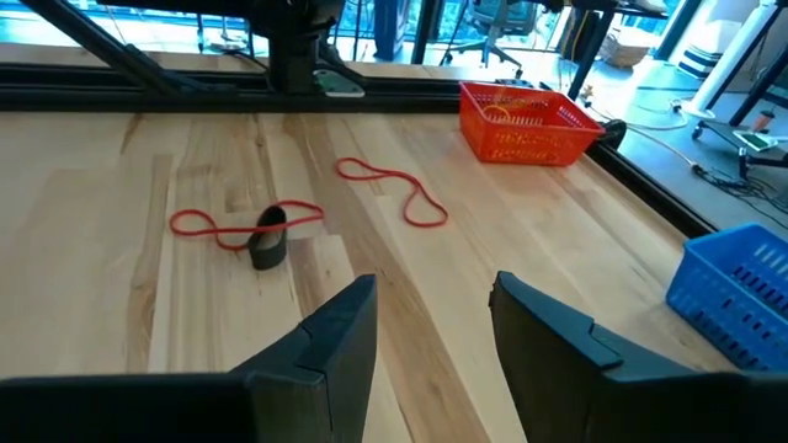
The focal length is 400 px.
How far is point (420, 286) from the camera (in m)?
0.305
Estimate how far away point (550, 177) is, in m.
0.470
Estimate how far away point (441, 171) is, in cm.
43.7
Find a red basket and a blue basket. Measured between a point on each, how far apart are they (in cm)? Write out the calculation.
Red basket: at (501, 131), depth ≈ 44.1 cm
Blue basket: at (729, 287), depth ≈ 28.4 cm
Offset across the image ≈ 19.3 cm
Depth offset = 44.1 - 28.4 = 15.7 cm
Straight-line distance = √(offset across the image² + depth offset²) = √(19.3² + 15.7²) = 24.9 cm
